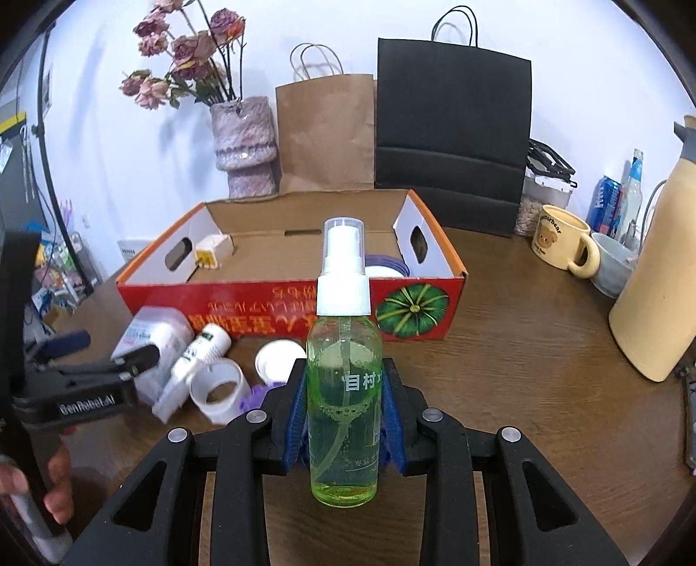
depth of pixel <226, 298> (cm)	20
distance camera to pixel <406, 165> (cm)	39
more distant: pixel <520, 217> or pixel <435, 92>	pixel <520, 217>
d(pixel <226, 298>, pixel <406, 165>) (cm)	34
